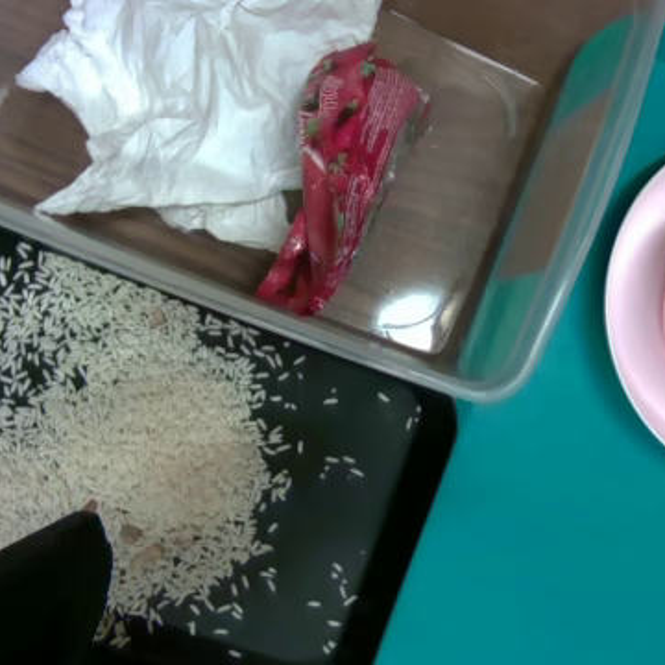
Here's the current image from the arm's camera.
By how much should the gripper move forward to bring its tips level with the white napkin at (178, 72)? about 21.2 centimeters
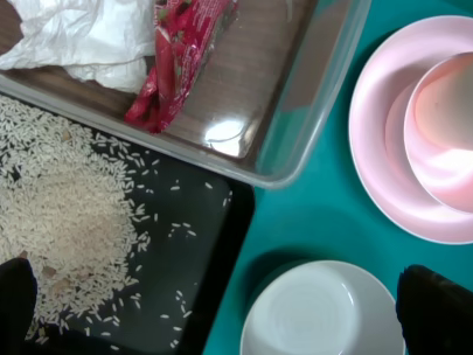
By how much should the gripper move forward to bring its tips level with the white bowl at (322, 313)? about 14.6 centimeters
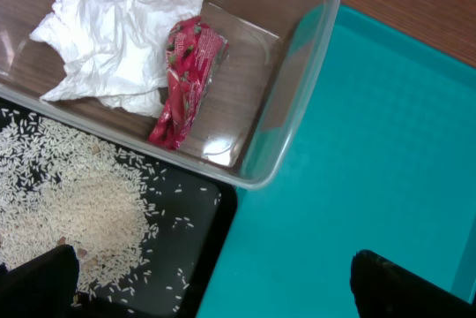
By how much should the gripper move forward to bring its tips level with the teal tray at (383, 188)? about 20.8 centimeters
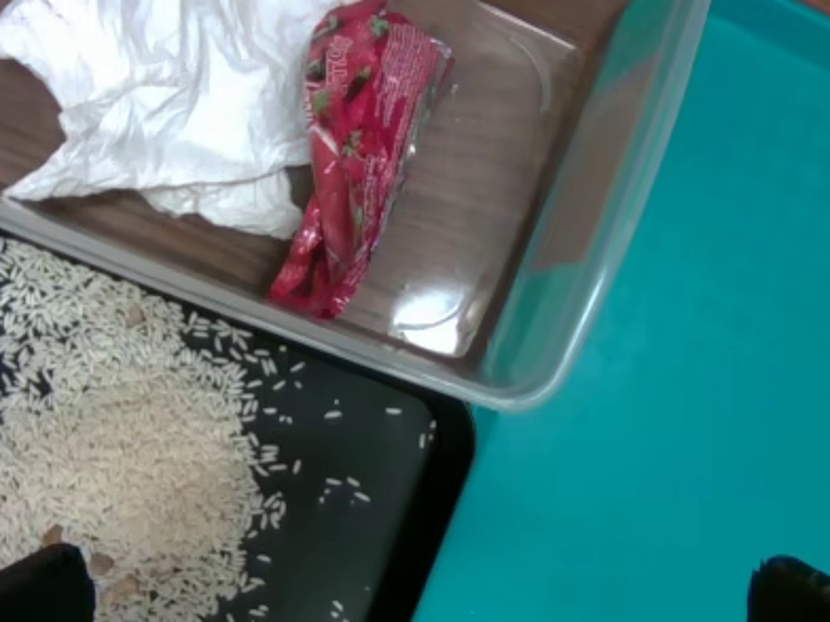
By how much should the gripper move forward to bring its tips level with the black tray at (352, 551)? about 15.7 centimeters
